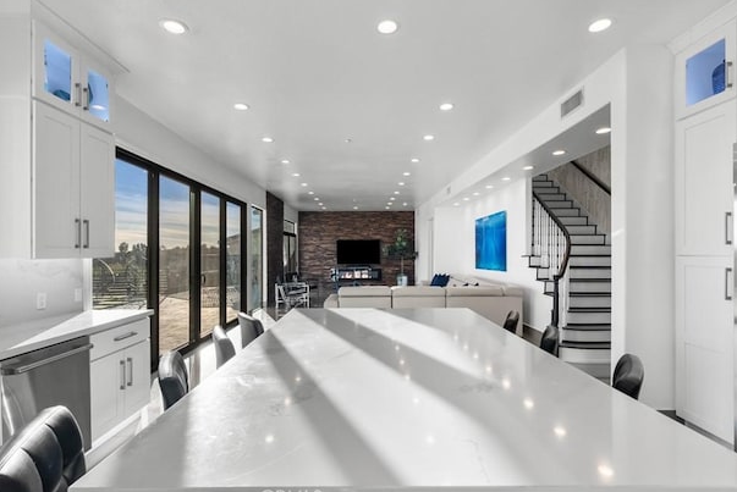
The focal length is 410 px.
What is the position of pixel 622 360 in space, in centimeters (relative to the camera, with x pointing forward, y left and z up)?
(171, -104, -47)

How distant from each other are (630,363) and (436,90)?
272 cm

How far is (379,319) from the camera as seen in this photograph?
2.43 meters

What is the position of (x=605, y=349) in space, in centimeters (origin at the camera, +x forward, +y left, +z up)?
(501, -285, -125)

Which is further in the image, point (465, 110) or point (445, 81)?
point (465, 110)

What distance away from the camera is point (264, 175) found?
292 inches

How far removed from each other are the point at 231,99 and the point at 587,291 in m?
5.05

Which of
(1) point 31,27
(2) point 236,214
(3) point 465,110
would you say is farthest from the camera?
(2) point 236,214

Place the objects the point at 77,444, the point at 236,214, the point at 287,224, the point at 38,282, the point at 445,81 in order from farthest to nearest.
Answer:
the point at 287,224 > the point at 236,214 > the point at 445,81 > the point at 38,282 > the point at 77,444

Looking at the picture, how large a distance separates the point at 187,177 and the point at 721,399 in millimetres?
5633

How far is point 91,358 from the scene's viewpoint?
251 cm

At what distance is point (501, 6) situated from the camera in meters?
2.39

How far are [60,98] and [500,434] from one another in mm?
3095

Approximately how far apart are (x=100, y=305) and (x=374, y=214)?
35.5 ft

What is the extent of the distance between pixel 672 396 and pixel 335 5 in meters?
3.43

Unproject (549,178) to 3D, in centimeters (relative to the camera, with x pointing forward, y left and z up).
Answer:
(852, -370, 138)

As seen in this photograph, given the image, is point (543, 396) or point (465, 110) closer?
point (543, 396)

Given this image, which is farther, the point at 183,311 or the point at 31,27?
the point at 183,311

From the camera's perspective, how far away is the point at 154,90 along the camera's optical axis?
354cm

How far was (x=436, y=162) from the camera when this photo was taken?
6523mm

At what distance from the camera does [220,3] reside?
2327 mm

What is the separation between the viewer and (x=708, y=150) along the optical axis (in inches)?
107

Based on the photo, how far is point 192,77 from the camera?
328 cm
